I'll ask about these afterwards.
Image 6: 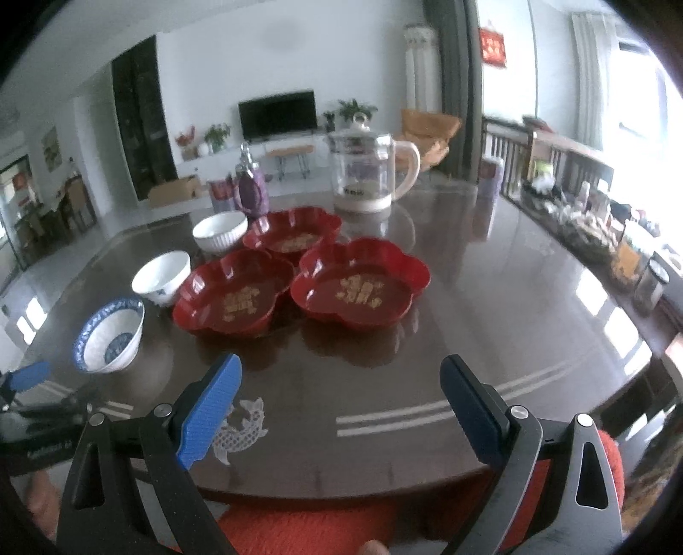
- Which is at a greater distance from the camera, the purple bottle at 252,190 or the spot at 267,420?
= purple bottle at 252,190
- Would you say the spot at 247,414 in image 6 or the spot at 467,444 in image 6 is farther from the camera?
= spot at 247,414 in image 6
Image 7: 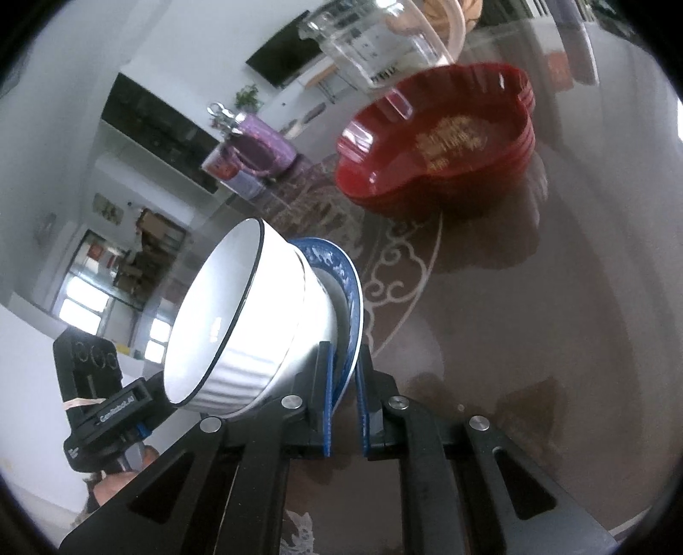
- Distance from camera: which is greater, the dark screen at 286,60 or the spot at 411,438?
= dark screen at 286,60
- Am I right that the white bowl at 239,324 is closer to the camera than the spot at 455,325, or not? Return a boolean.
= true
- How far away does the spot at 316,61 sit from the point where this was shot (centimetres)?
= 198.0
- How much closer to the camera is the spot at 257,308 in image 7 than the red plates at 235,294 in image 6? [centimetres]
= 28.6
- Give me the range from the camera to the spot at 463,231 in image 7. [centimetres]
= 16.5
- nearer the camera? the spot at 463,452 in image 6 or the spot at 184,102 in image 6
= spot at 463,452 in image 6
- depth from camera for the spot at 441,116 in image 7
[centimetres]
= 20.0
